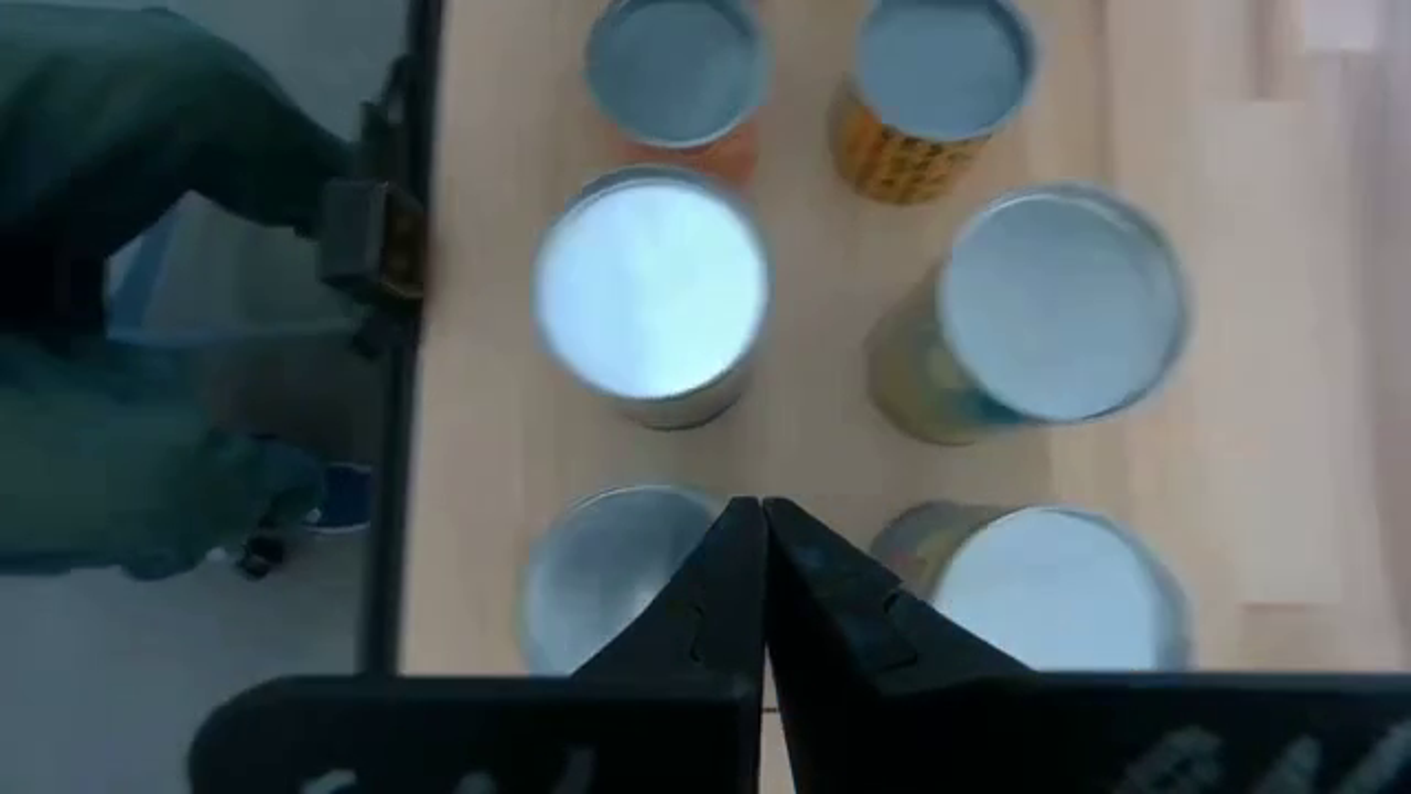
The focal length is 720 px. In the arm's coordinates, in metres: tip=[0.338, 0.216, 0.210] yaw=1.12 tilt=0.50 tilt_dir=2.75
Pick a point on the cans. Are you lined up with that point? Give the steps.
Cans: pixel (653, 281)
Where the gripper would land: (742, 512)
Offset right in the image ≈ -0.028 m
Offset up in the image ≈ 0.067 m
Image right, in the arm's axes = (cos(yaw), sin(yaw)) = (cos(1.12), sin(1.12)) = (0.436, 0.900)
Image up, in the arm's axes = (-sin(yaw), cos(yaw)) = (-0.900, 0.436)
Move = offset right * image right + offset up * image up = -0.028 * (0.436, 0.900) + 0.067 * (-0.900, 0.436) = (-0.073, 0.004) m
Target = tip + move = (0.338, 0.216) + (-0.073, 0.004) = (0.265, 0.220) m
Distance to move = sqrt((-0.073)^2 + 0.004^2) = 0.073 m
Lined up (within 0.02 m)? 0.073 >= 0.02, so no
